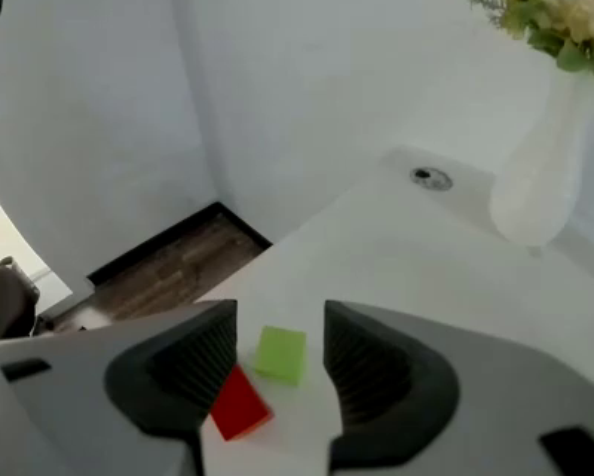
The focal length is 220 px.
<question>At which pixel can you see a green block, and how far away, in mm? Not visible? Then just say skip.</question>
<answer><279, 356>, 144 millimeters</answer>
